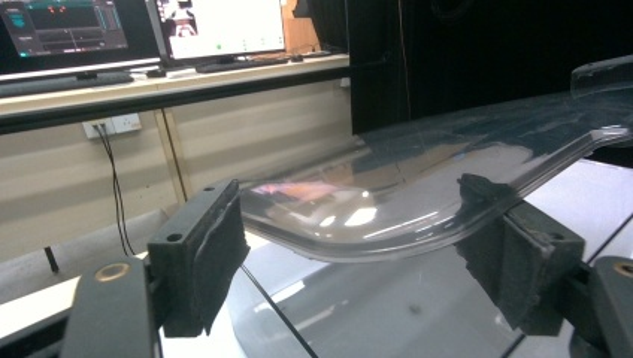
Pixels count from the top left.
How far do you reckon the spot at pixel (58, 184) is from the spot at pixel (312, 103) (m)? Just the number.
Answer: 1.08
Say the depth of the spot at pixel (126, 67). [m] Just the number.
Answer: 1.40
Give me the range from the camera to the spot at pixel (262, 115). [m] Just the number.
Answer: 1.49
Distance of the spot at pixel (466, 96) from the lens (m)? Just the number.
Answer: 1.25
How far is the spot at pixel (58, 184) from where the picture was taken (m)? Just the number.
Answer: 1.09
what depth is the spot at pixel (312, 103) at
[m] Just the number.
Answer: 1.62
